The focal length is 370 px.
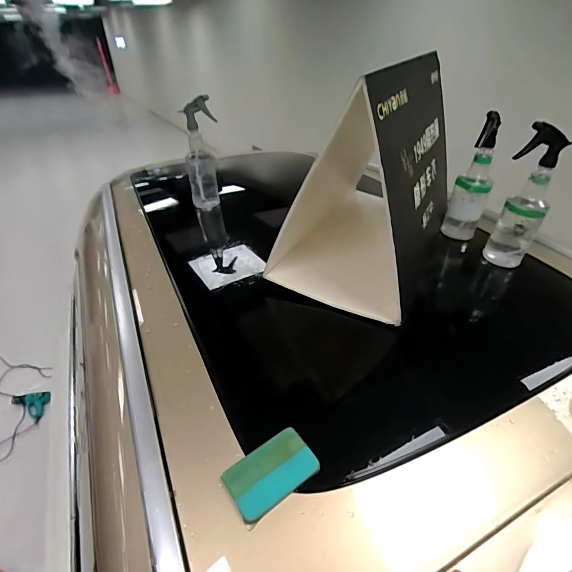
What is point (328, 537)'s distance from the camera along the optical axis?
0.457 metres

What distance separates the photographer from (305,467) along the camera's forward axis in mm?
501

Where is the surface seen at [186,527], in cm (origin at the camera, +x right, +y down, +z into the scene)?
(-12.5, 30.2, 46.3)

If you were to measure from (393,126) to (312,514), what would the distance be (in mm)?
623

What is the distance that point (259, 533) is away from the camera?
1.499ft

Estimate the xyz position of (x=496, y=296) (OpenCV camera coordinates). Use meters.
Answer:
(0.553, 0.027, 0.973)

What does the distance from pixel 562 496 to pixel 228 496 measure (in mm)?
451

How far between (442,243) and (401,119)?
51.3cm

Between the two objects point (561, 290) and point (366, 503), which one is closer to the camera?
point (366, 503)

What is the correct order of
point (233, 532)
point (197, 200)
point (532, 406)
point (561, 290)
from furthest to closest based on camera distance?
point (197, 200), point (561, 290), point (532, 406), point (233, 532)

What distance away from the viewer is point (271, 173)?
1.860 m

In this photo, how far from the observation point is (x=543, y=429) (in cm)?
56.9

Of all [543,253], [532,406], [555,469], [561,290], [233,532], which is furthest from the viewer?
[543,253]

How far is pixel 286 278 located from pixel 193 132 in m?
0.586

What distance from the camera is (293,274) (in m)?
0.838

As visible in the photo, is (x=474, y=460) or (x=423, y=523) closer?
(x=423, y=523)

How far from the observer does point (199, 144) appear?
1.156 m

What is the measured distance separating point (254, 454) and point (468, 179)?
2.816 ft

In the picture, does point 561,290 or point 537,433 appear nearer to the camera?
point 537,433

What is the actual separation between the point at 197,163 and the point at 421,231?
70.8 cm

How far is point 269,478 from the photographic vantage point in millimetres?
492

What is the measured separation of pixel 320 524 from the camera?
0.465m

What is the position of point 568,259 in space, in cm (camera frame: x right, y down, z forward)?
(75.5, -7.0, 98.8)
